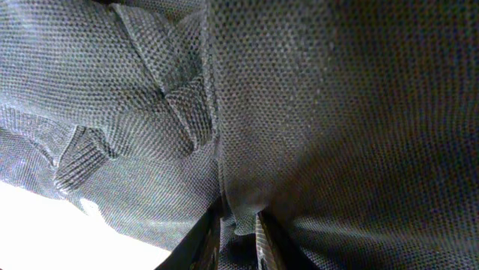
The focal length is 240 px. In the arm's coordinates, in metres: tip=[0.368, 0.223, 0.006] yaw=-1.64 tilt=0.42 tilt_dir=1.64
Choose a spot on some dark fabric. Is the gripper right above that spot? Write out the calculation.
Dark fabric: at (290, 107)
Where the gripper would land: (237, 222)
Error right in the image ≈ 0.015 m
Error up in the image ≈ 0.050 m
Image right, in the arm's axes = (cos(yaw), sin(yaw)) = (cos(-1.64), sin(-1.64)) = (-0.069, -0.998)
Image up, in the arm's axes = (-sin(yaw), cos(yaw)) = (0.998, -0.069)
Move = error right · image right + error up · image up = 0.015 · (-0.069, -0.998) + 0.050 · (0.998, -0.069) = (0.049, -0.018) m
New position = tip + move = (0.368, 0.223) + (0.049, -0.018) = (0.417, 0.205) m
Distance to move = √(0.049² + (-0.018)²) = 0.052 m
Lined up (within 0.02 m)? 0.052 ≥ 0.02, so no
